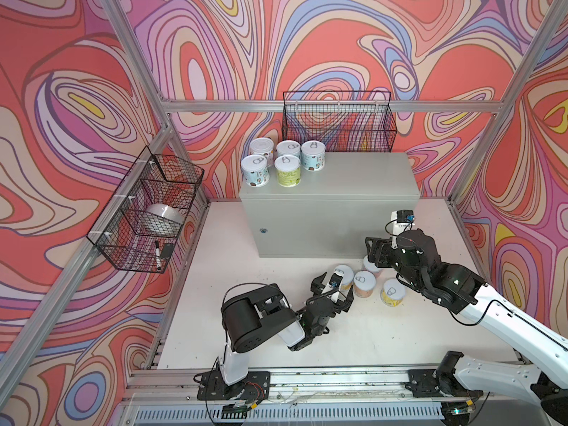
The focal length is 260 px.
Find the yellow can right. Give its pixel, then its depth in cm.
(392, 293), 87.9 cm
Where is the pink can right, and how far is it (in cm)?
(368, 265), 95.0 cm
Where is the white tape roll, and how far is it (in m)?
(160, 218), 0.707 m
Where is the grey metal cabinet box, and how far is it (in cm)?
(360, 187), 78.5 cm
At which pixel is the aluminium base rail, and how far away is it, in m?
(197, 396), 0.726 m
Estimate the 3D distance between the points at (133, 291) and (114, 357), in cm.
17.8
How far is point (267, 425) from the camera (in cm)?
69.1
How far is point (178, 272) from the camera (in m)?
1.036
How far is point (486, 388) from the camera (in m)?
0.575
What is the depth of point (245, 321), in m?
0.490
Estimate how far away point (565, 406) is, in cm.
41.1
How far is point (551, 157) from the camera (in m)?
0.749
